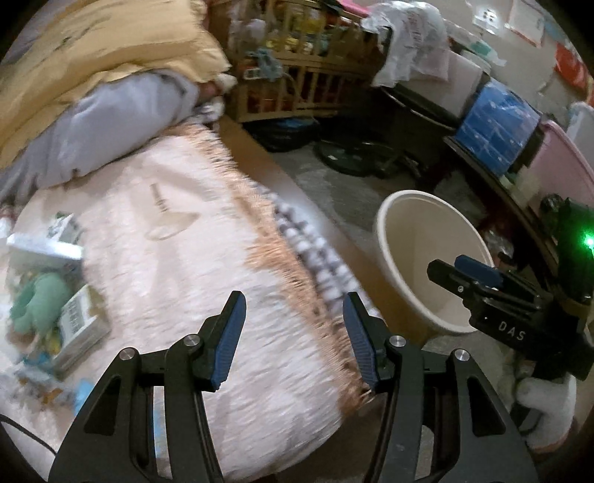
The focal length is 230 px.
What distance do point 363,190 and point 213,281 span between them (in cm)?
104.0

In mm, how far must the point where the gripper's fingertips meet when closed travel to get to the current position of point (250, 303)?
88

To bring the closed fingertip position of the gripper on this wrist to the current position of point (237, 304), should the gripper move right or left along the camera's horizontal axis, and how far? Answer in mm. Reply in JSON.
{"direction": "left", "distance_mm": 28}

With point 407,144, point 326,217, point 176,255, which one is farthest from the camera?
point 407,144

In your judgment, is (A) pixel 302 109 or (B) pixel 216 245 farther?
(A) pixel 302 109

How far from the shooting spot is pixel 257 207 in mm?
261

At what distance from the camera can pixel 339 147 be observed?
48.67 inches

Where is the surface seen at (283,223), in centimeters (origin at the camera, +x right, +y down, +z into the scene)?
(-1.1, -2.1, 24.9)

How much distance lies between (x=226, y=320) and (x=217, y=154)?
0.954ft

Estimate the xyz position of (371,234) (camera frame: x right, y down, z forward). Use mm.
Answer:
(329, -34, 937)

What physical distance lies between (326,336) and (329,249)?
0.307 feet

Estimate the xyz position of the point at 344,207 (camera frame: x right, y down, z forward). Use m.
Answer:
(0.228, -0.160, 1.010)

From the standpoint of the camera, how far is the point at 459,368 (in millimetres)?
56

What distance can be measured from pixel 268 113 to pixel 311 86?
0.259 m

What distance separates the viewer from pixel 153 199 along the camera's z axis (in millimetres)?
266

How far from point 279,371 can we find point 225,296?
0.278 feet

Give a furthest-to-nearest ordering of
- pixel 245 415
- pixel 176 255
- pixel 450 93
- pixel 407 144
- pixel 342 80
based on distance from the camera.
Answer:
pixel 407 144, pixel 342 80, pixel 450 93, pixel 176 255, pixel 245 415

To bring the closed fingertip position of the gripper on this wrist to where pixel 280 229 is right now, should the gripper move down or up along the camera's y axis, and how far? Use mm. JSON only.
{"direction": "up", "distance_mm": 49}

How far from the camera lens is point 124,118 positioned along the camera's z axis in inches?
9.44

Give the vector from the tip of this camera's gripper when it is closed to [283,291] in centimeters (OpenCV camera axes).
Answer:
(-1.0, 1.1, 8.4)

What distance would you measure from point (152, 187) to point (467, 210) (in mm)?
1128

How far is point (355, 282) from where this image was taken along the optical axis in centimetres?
23.0

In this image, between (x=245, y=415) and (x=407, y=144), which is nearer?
(x=245, y=415)

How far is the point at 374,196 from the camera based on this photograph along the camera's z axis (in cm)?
109.5

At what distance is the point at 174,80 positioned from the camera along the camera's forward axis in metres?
0.276

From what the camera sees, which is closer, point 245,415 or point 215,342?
point 215,342

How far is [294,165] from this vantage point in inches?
44.47
